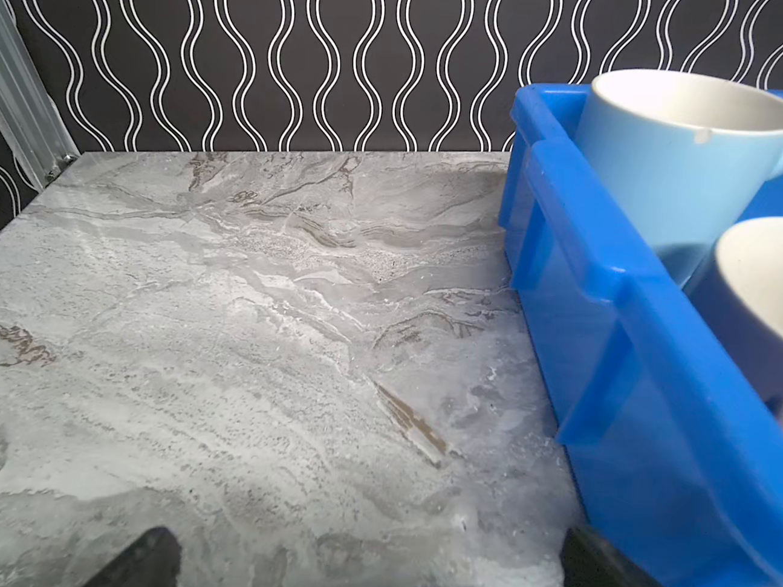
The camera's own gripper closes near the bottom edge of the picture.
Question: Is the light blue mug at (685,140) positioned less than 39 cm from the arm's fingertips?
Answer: yes

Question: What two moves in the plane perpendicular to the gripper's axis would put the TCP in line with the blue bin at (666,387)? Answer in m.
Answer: 0.071 m to the right, then 0.030 m up

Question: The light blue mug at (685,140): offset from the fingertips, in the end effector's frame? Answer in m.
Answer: 0.124 m to the right, then 0.074 m up, then 0.106 m forward

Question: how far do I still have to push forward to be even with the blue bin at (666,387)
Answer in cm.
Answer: 1.7 cm

